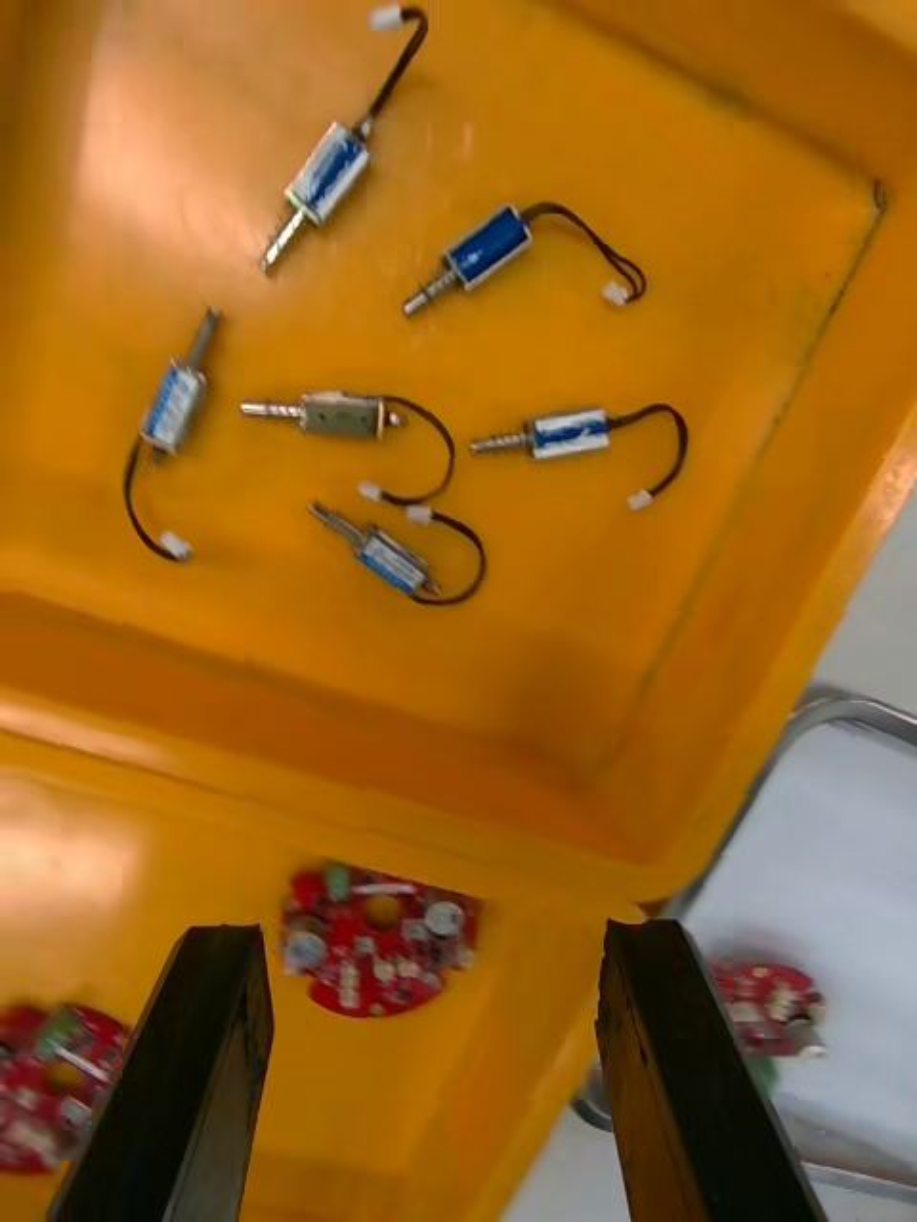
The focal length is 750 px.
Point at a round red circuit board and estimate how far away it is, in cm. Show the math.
Pixel: (358, 944)
Opposite edges: (284, 929), (470, 964)
Size in pixels = √((470 − 284)² + (964 − 929)²) = 189 px
True size ≈ 9.0 cm
Distance from the camera = focal length × true size ÷ size in pixels = 750 × 9.0 ÷ 189 = 35.7 cm
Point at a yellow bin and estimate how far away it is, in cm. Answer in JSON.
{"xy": [602, 707], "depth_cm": 34.0}
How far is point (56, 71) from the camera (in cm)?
24.6
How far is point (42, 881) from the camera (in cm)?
33.1
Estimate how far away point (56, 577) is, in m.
0.29
